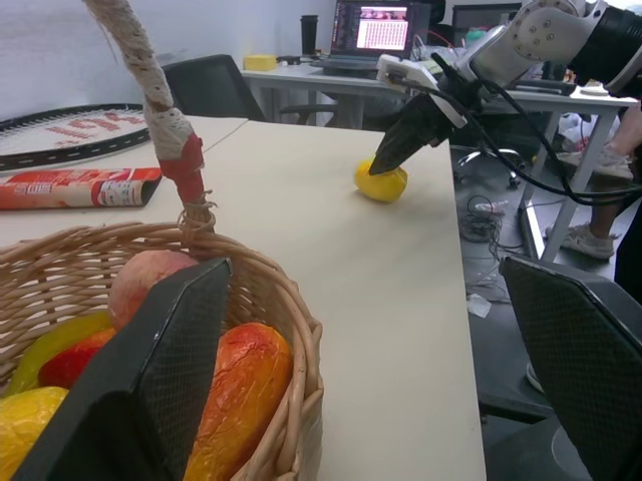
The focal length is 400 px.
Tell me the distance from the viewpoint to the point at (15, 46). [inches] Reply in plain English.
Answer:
Along the camera's viewing axis, the point at (15, 46) is 25.9 inches out.
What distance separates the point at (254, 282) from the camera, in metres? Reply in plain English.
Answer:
Along the camera's viewing axis, the point at (254, 282) is 0.202 metres out.
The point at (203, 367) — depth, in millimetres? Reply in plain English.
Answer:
The camera sees the point at (203, 367) at a depth of 81 millimetres.
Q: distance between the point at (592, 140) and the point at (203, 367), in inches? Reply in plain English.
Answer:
distance from the point at (592, 140) to the point at (203, 367) is roughly 56.4 inches
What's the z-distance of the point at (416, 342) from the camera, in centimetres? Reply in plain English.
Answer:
From the lens, the point at (416, 342) is about 27.6 centimetres away.
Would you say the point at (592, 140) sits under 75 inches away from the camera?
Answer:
yes
